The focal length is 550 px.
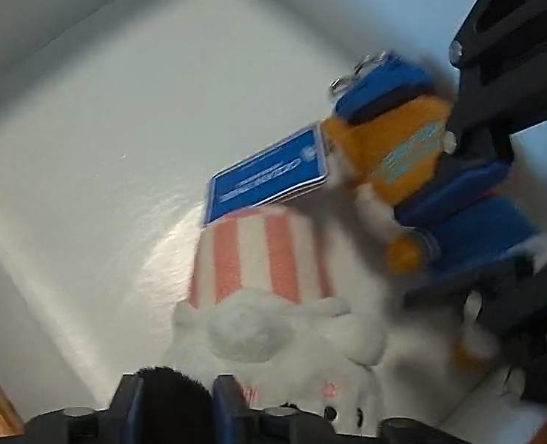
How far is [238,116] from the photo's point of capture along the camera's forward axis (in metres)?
0.280

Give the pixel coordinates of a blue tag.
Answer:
(267,182)

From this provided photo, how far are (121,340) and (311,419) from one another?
0.522 ft

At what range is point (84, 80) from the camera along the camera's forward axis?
28.4 cm

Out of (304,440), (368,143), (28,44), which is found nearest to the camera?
(304,440)

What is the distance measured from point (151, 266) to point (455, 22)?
0.570 feet

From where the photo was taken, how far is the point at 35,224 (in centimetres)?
25.6

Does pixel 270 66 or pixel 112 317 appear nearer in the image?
pixel 112 317

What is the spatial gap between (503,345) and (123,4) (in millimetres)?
277

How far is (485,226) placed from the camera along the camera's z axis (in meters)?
0.182

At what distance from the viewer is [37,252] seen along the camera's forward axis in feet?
0.822

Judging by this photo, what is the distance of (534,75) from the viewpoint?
0.393 ft

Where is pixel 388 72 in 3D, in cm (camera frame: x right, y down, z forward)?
(4.7, -5.9, 21.0)

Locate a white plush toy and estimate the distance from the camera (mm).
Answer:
(256,334), 154 mm

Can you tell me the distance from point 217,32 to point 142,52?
43 millimetres

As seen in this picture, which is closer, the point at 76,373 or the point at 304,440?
the point at 304,440

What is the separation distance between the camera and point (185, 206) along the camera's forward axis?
262mm

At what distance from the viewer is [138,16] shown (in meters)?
0.301

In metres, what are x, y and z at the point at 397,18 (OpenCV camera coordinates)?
(0.060, -0.094, 0.241)
